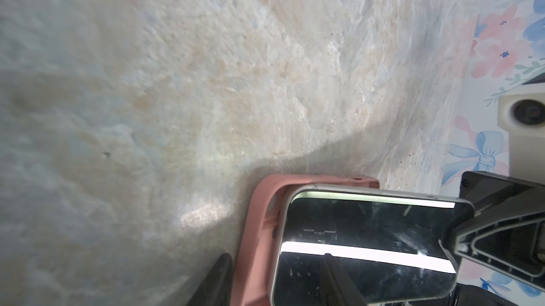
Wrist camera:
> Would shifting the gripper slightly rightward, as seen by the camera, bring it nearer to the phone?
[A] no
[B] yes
B
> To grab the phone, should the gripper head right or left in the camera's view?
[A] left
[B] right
B
